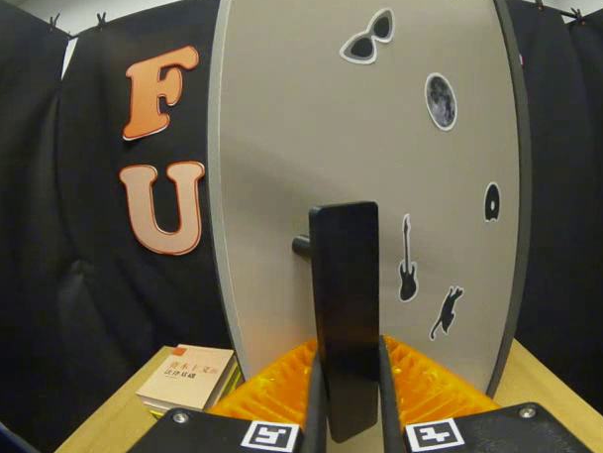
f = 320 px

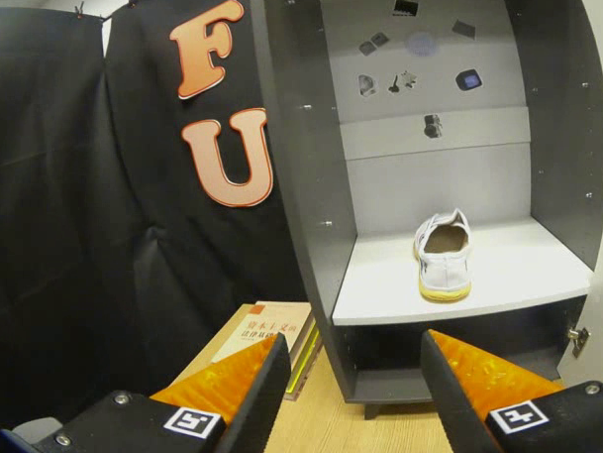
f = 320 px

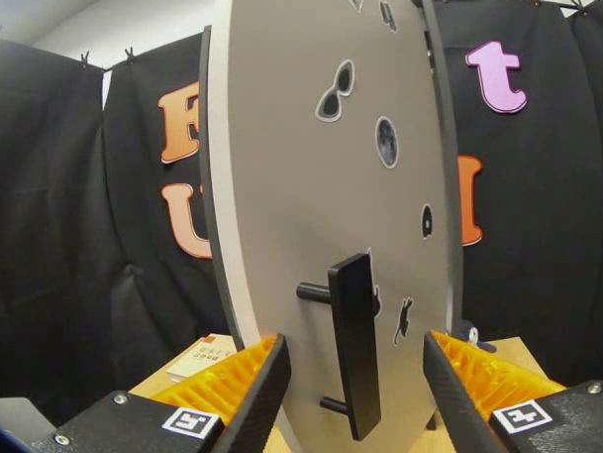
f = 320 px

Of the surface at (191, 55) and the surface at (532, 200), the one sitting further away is the surface at (191, 55).
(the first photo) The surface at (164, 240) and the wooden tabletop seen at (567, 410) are 41.1 inches apart.
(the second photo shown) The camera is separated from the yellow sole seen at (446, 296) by 12.8 inches.
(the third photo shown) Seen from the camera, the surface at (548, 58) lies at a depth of 26.4 inches.
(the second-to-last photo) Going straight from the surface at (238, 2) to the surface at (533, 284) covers 36.8 inches.
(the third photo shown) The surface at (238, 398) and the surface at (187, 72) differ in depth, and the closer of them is the surface at (238, 398).
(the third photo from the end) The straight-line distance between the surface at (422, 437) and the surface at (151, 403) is 24.3 inches.
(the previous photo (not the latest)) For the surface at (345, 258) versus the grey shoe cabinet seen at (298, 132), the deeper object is the surface at (345, 258).
